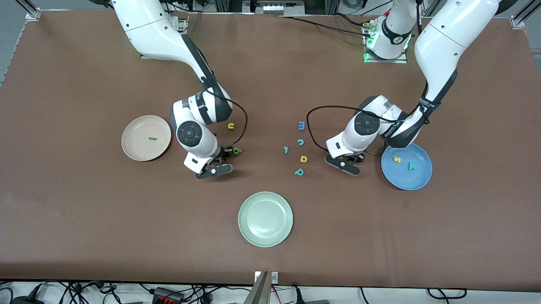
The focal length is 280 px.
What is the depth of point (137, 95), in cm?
120.7
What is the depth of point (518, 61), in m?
1.256
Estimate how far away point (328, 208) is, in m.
1.046
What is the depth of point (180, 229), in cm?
101.9
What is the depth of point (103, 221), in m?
1.028
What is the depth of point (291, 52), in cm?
126.4
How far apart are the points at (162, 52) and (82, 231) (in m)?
0.757
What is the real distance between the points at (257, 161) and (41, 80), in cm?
103.8
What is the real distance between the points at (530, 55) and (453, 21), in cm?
102.7
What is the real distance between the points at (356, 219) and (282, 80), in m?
0.659
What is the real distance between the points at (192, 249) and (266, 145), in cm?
48.2
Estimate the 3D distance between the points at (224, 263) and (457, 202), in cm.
90.4
